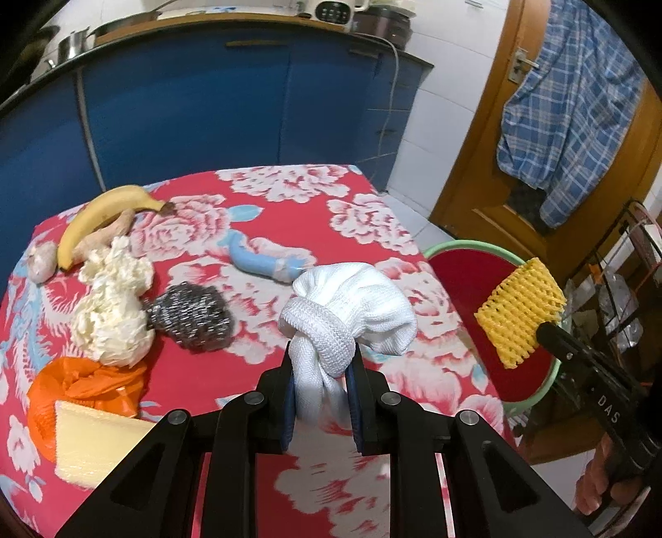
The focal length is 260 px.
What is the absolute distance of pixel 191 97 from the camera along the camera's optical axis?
355 mm

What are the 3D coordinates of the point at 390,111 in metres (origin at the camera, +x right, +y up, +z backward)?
(0.273, 0.715, -0.870)

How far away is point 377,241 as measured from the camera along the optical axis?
0.859ft

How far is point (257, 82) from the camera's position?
43.4cm

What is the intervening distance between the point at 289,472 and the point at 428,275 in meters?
0.21

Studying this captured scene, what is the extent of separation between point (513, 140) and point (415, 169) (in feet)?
1.82

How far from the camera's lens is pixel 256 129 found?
53.4cm

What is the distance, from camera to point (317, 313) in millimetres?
98

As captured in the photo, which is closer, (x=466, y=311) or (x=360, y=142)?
(x=466, y=311)

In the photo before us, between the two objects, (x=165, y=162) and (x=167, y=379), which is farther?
(x=165, y=162)

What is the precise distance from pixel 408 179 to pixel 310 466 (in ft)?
4.47

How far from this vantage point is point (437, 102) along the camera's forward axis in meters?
0.87

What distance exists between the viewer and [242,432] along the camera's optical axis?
0.06m

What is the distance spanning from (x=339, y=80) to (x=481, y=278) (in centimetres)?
67.0

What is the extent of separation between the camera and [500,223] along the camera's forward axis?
3.203 feet

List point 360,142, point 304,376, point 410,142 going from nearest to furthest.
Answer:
point 304,376
point 360,142
point 410,142

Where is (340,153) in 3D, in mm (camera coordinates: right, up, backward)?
(56, 471, -847)

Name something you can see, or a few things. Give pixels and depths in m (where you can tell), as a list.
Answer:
- ginger root (108, 231): 0.195 m
- crumpled cream paper (111, 306): 0.126 m
- pale yellow foam sheet (86, 443)
- orange plastic bag (83, 380)
- knotted white sock (352, 306): 0.102 m
- steel wool scourer (190, 314): 0.144 m
